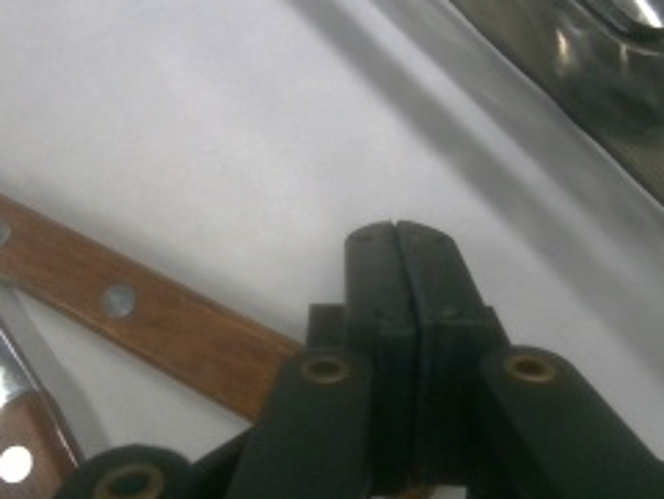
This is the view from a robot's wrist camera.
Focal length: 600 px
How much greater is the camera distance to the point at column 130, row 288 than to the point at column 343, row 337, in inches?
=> about 0.9 inches
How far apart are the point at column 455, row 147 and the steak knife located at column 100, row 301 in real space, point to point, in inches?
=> about 2.8 inches
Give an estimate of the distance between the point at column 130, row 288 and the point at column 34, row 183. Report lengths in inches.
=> about 1.5 inches
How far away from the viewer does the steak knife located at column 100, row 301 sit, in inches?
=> about 4.1 inches
